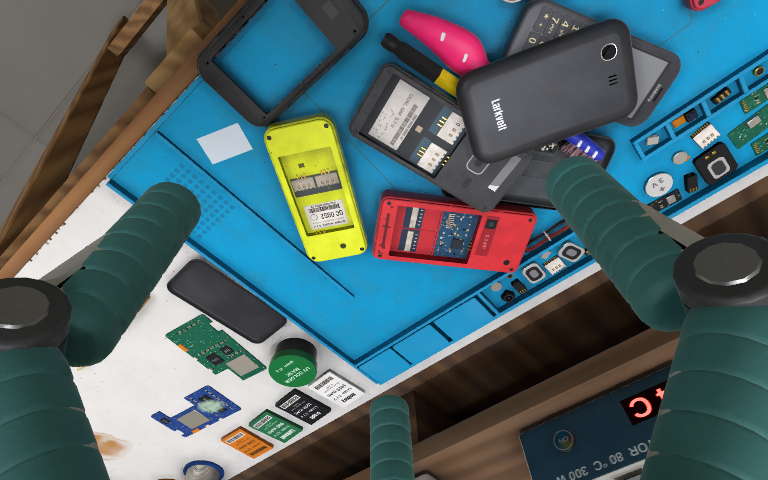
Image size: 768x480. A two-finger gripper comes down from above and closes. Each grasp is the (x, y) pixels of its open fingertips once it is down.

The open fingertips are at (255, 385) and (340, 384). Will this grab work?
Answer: No

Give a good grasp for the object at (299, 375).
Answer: [[260, 351], [329, 361]]

